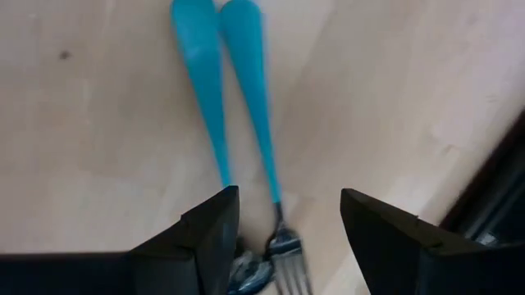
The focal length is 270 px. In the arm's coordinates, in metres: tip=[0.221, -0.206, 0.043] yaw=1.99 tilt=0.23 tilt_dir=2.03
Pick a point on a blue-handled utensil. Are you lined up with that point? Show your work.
Blue-handled utensil: at (241, 16)
Going straight down, the gripper lands at: (263, 152)
Error right in the image ≈ -0.012 m
Error up in the image ≈ 0.070 m
Image right, in the arm's axes = (cos(yaw), sin(yaw)) = (cos(1.99), sin(1.99)) = (-0.407, 0.913)
Image up, in the arm's axes = (-sin(yaw), cos(yaw)) = (-0.913, -0.407)
Move = error right * image right + error up * image up = -0.012 * (-0.407, 0.913) + 0.070 * (-0.913, -0.407) = (-0.059, -0.039) m
Target = tip + move = (0.221, -0.206) + (-0.059, -0.039) = (0.162, -0.245) m
Length of the move = sqrt((-0.059)^2 + (-0.039)^2) = 0.071 m
Lined up (within 0.02 m)? 0.071 >= 0.02, so no
